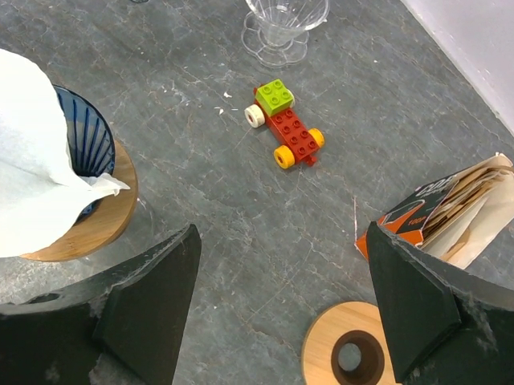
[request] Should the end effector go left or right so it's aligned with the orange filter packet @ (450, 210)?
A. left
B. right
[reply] B
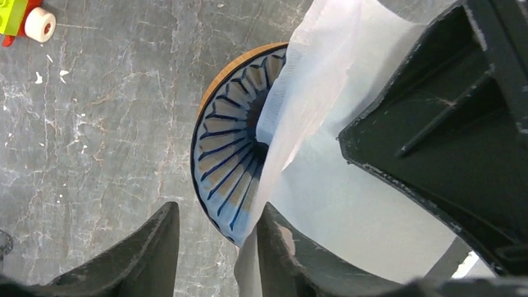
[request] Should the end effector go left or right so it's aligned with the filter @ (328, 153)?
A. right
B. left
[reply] A
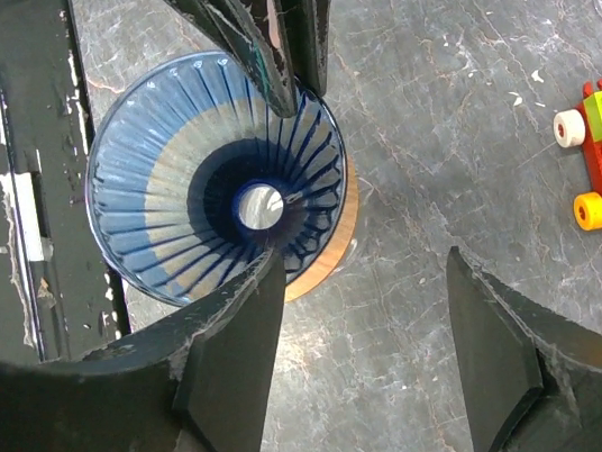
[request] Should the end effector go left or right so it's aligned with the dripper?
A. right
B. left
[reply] B
